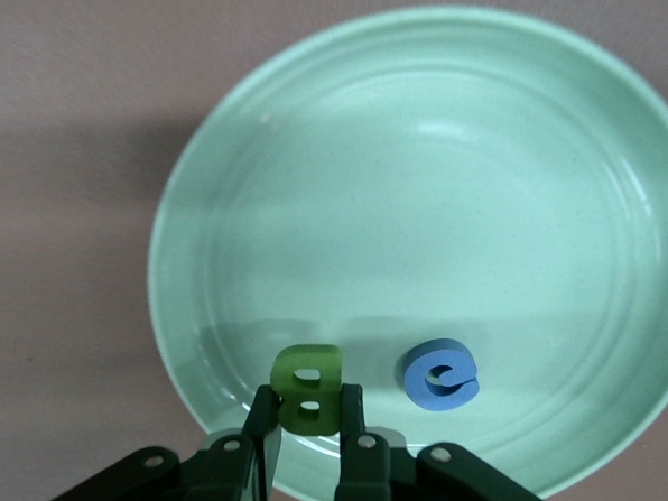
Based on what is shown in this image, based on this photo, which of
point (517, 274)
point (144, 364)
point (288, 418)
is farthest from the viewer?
point (144, 364)

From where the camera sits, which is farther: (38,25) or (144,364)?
(144,364)

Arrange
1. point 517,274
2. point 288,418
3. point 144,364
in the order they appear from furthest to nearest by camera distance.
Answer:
point 144,364 > point 517,274 > point 288,418

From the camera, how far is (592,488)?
0.674 ft

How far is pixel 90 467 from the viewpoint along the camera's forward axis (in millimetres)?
218

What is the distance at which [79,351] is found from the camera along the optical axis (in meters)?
0.196

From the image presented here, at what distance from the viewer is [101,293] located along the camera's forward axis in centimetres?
18.6

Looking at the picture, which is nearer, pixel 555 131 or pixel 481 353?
pixel 555 131

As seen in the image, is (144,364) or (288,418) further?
(144,364)

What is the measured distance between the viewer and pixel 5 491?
22.5 centimetres

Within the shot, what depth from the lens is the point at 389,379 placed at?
189 mm

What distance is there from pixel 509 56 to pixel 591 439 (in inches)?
5.96

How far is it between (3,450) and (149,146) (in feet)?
0.578

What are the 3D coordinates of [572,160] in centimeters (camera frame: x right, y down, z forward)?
(8.6, -3.2, 15.5)

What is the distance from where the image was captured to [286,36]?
0.151 metres

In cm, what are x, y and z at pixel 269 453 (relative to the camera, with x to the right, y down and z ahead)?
(-2.0, 6.2, 13.3)

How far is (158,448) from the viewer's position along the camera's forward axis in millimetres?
112

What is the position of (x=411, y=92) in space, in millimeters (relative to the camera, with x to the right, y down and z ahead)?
(27, -55, 150)

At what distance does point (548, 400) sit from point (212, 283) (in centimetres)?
15.0

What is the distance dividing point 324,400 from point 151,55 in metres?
0.137

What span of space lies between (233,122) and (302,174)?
32 mm

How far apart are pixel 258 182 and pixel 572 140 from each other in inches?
4.48

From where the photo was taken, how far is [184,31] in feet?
0.498
